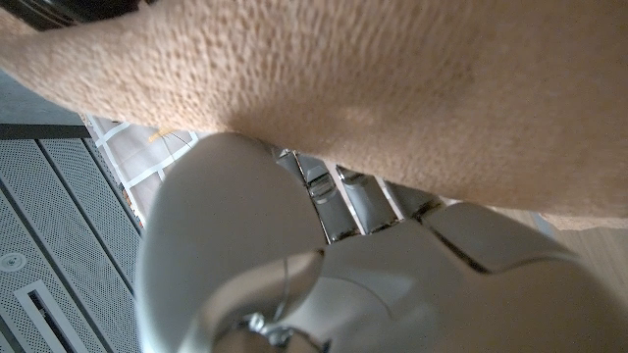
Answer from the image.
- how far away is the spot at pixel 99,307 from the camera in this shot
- Roughly 40.9 inches
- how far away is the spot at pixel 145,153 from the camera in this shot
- Roughly 26.6 inches
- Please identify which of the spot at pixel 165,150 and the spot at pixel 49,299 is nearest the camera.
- The spot at pixel 165,150
